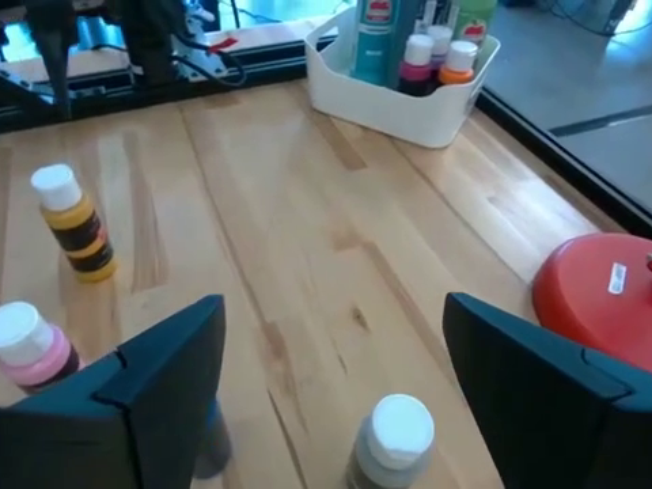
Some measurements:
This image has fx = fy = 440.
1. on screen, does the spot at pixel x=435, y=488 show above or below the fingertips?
below
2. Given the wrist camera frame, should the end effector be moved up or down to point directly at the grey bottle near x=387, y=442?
down
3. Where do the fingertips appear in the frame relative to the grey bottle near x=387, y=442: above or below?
above
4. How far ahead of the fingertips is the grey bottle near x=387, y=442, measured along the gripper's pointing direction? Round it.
5cm
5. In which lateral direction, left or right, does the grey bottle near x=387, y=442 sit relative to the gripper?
right
